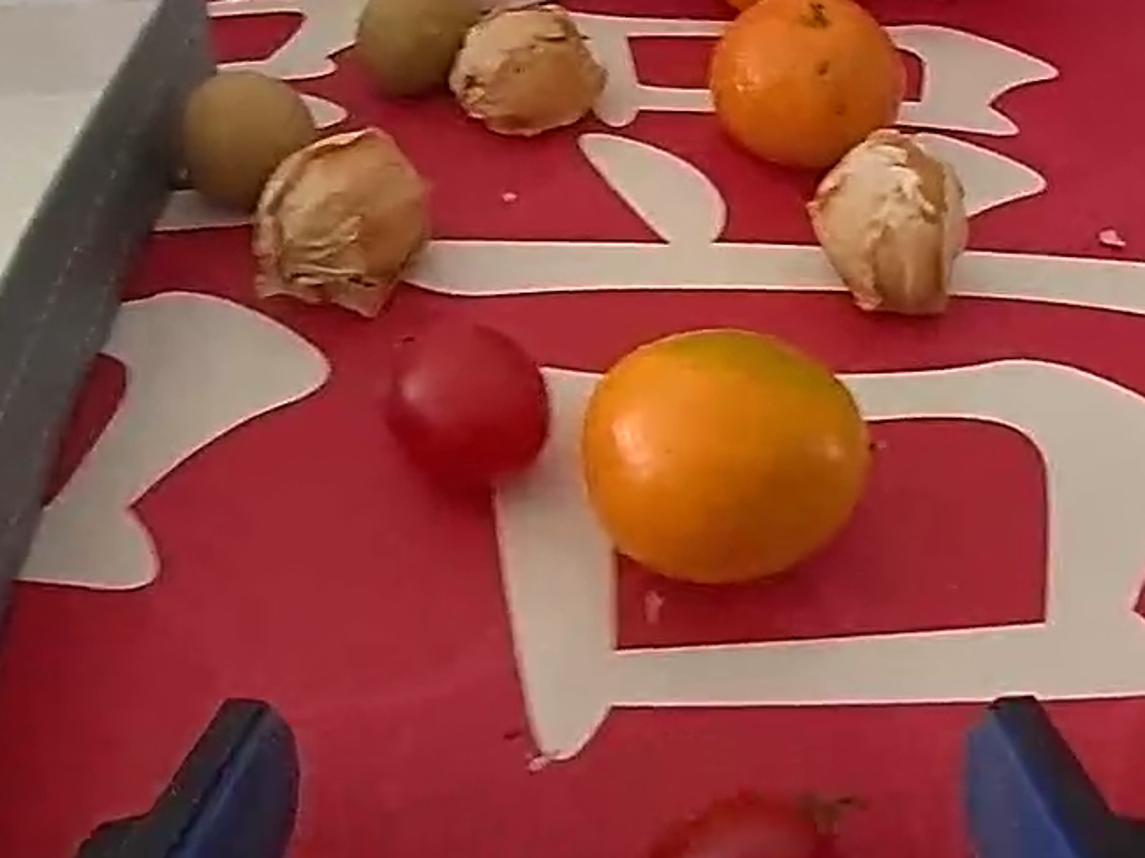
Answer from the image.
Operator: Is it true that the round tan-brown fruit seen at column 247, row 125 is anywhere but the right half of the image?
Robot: Yes
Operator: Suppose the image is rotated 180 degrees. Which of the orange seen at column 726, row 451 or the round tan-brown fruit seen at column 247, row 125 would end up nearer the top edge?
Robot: The orange
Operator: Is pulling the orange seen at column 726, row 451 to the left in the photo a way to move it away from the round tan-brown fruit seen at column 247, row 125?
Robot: No
